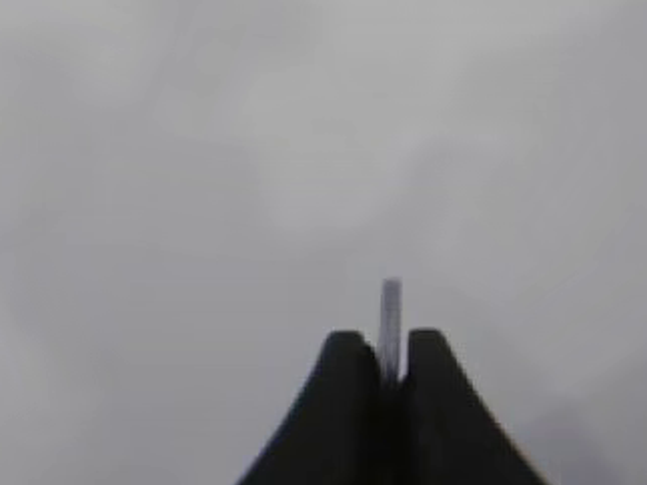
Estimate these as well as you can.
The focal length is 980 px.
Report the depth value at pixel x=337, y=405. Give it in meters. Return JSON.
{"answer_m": 0.098}
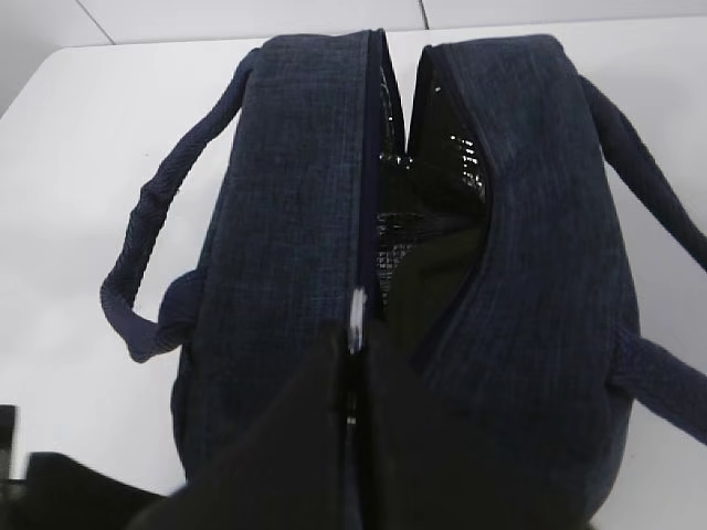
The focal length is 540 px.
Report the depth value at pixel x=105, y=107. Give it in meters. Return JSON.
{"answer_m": 0.602}
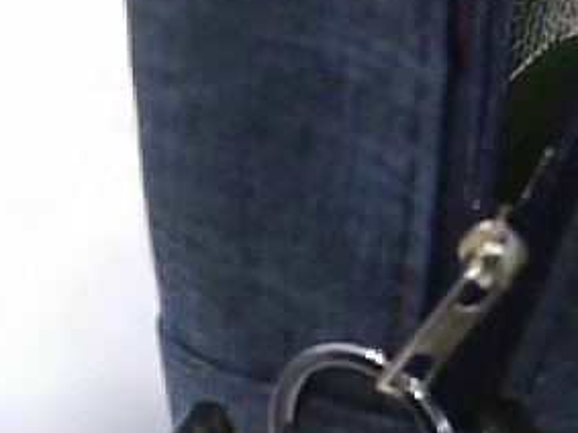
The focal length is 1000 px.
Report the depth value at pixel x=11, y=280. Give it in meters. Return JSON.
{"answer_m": 0.302}
